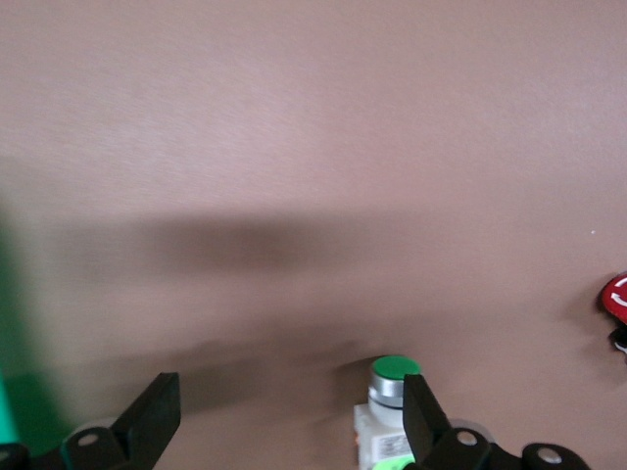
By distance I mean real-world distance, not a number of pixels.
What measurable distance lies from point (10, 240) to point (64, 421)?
0.288 feet

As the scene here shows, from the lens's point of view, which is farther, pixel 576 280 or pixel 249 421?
pixel 576 280

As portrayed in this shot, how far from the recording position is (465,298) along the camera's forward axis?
218 mm

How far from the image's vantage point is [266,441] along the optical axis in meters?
0.203

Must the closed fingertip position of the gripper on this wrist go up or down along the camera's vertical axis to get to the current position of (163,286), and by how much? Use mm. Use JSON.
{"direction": "up", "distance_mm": 40}

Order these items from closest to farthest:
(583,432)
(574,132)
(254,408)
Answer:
(254,408) → (574,132) → (583,432)

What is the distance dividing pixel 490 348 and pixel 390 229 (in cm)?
9.9

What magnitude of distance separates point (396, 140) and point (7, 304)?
0.647ft

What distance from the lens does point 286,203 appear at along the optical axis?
189 mm

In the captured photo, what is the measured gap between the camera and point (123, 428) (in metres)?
0.113

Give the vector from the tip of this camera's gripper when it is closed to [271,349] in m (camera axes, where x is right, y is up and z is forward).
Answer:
(-0.013, 0.005, 0.033)

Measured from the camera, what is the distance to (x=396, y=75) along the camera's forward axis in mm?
193

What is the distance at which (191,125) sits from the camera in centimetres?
17.5

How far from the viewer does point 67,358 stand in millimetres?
174

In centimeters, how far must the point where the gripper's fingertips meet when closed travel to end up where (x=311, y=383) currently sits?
4.4

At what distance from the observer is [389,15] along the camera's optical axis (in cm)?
18.8

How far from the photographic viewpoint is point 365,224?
0.654ft

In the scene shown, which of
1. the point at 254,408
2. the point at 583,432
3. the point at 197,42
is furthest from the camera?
the point at 583,432

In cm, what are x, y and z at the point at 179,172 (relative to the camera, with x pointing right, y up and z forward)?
(-6.4, 3.1, 17.6)

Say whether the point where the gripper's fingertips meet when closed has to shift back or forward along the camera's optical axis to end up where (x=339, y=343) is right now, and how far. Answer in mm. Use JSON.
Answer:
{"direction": "forward", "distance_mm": 41}

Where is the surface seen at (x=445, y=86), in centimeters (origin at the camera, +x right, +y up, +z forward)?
(6.8, 8.0, 19.9)

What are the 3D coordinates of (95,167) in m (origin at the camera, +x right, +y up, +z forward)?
(-0.099, 0.032, 0.168)

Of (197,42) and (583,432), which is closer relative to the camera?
(197,42)

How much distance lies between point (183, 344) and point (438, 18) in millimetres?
209

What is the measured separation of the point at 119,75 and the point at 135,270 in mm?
87

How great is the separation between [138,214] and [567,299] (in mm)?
251

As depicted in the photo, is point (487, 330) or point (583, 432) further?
point (583, 432)
